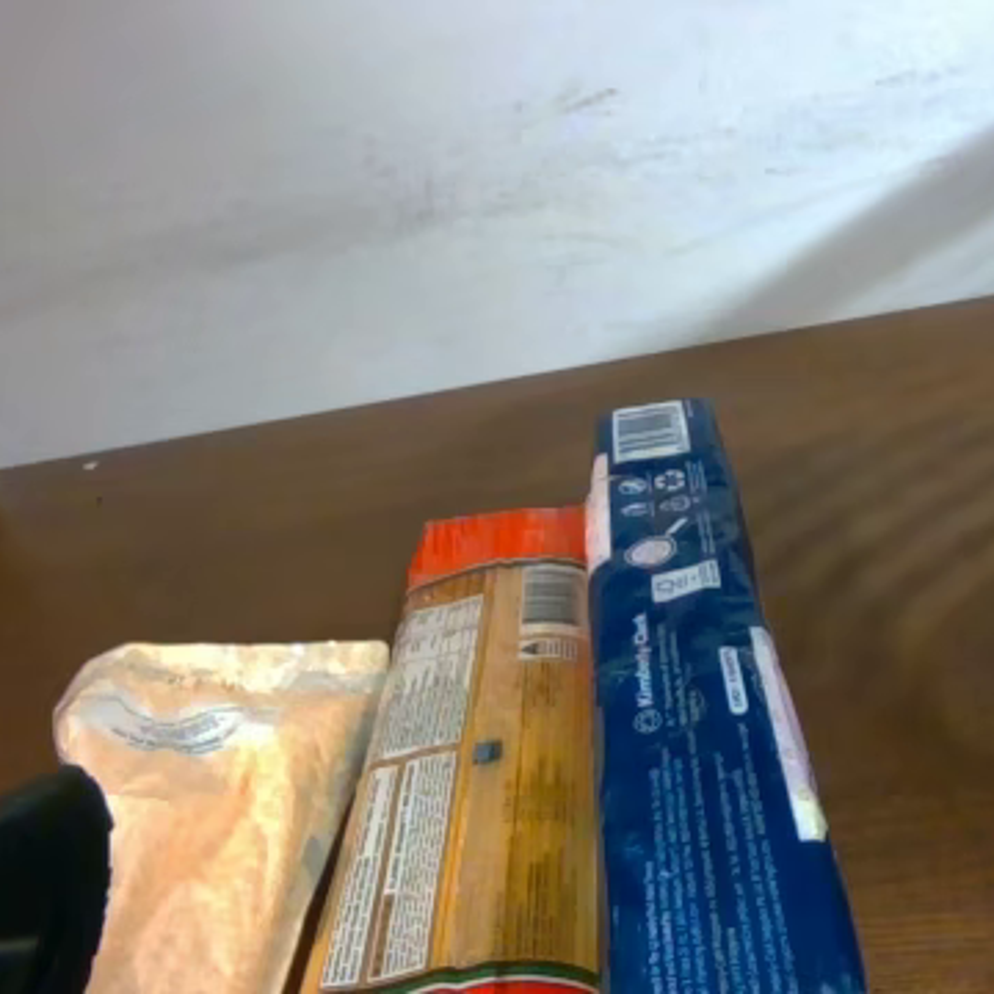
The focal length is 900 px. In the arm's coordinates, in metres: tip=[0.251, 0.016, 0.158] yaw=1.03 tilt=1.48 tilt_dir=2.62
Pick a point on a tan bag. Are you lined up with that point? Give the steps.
Tan bag: at (213, 774)
Spot straight below the gripper: below the image
Offset right in the image ≈ -0.169 m
Offset up in the image ≈ 0.156 m
Image right, in the arm's axes = (cos(yaw), sin(yaw)) = (cos(1.03), sin(1.03)) = (0.515, 0.857)
Image up, in the arm's axes = (-sin(yaw), cos(yaw)) = (-0.857, 0.515)
Move = offset right * image right + offset up * image up = -0.169 * (0.515, 0.857) + 0.156 * (-0.857, 0.515) = (-0.221, -0.064) m
Target = tip + move = (0.251, 0.016) + (-0.221, -0.064) = (0.030, -0.048) m
Distance to move = sqrt((-0.221)^2 + (-0.064)^2) = 0.230 m
Lined up (within 0.02 m)? 0.230 >= 0.02, so no
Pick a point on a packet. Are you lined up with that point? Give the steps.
Packet: at (487, 774)
Spot straight below the gripper: below the image
Offset right in the image ≈ -0.068 m
Offset up in the image ≈ 0.140 m
Image right, in the arm's axes = (cos(yaw), sin(yaw)) = (cos(1.03), sin(1.03)) = (0.515, 0.857)
Image up, in the arm's axes = (-sin(yaw), cos(yaw)) = (-0.857, 0.515)
Move = offset right * image right + offset up * image up = -0.068 * (0.515, 0.857) + 0.140 * (-0.857, 0.515) = (-0.155, 0.014) m
Target = tip + move = (0.251, 0.016) + (-0.155, 0.014) = (0.096, 0.030) m
Distance to move = sqrt((-0.155)^2 + 0.014^2) = 0.156 m
Lined up (within 0.02 m)? 0.156 >= 0.02, so no
